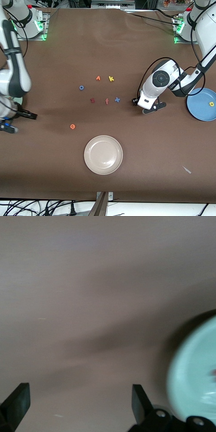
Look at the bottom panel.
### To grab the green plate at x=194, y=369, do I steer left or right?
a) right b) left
a

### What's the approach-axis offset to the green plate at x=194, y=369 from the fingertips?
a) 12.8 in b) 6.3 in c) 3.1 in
c

